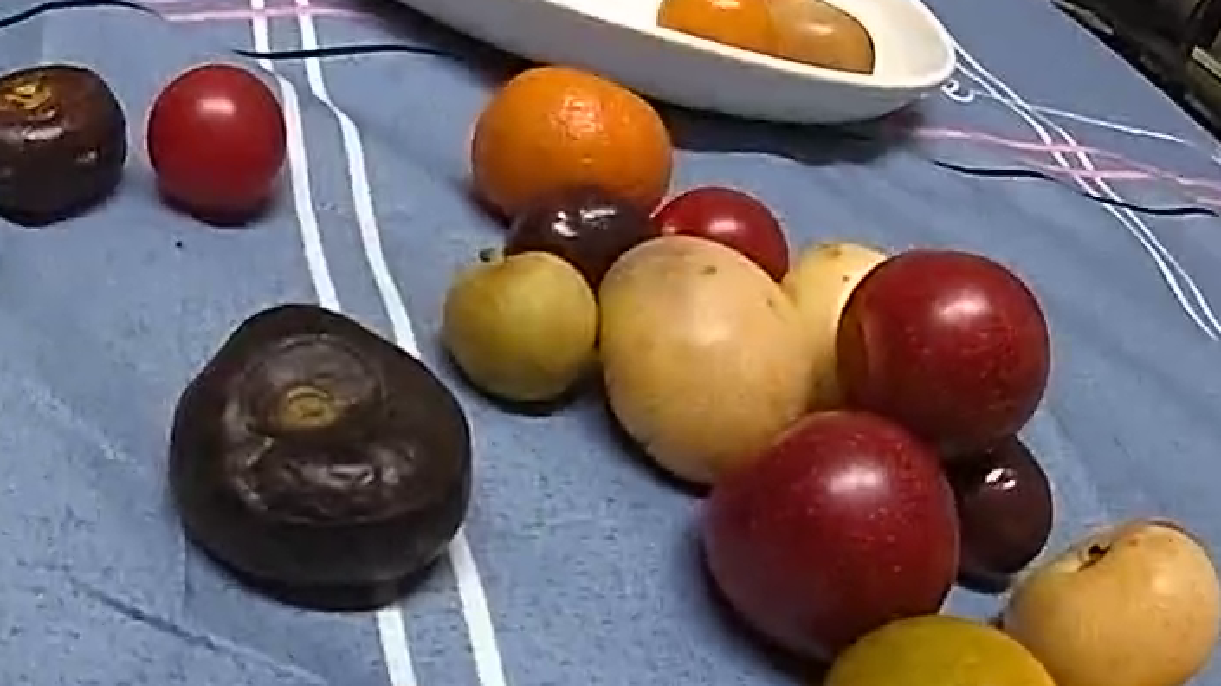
(1) If the big dark fruit @ (321, 475) were pushed sideways toward the image's nearest edge, would it go right or left?
(A) right
(B) left
Solution: B
(2) If this photo were rotated 180 degrees, would the big dark fruit @ (321, 475) end up right of centre?
(A) no
(B) yes
Solution: B
